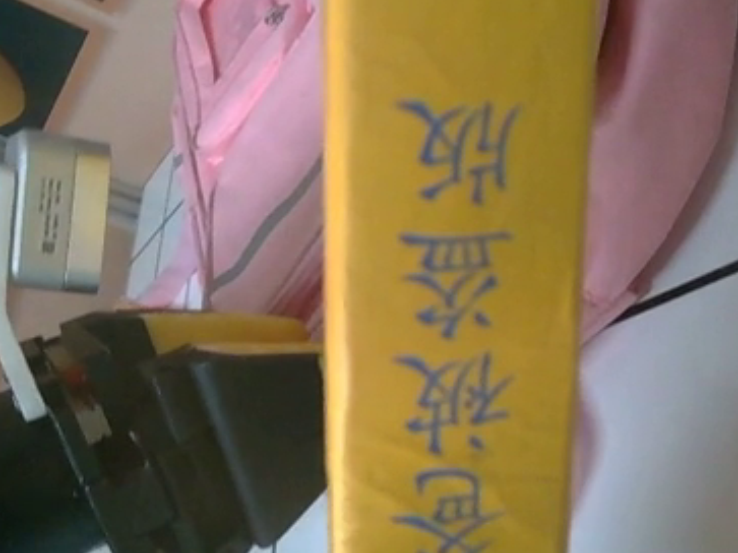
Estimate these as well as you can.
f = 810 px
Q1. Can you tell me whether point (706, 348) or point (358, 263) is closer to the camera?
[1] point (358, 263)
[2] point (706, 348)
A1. 1

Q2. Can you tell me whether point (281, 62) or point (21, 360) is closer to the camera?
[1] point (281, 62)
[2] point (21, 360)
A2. 2

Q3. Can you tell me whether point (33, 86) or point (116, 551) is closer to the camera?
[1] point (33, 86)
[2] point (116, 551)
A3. 2

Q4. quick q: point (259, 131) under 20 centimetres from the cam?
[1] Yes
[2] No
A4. 2

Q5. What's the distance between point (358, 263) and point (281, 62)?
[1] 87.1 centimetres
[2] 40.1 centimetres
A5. 2

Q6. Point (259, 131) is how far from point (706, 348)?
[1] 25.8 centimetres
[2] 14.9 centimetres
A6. 1

